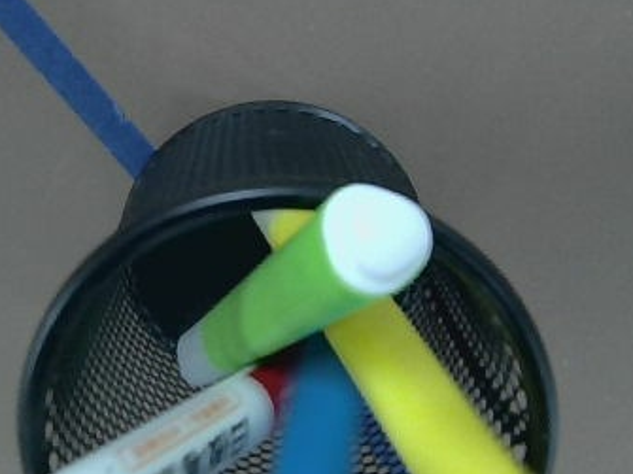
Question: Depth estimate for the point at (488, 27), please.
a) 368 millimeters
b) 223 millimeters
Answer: b

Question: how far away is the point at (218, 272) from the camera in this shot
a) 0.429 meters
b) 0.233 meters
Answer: b

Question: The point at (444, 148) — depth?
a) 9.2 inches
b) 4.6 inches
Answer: a

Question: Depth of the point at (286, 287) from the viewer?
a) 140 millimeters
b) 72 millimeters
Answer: a

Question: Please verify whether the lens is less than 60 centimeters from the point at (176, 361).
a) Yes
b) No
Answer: a

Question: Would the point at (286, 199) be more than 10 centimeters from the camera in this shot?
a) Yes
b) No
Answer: a

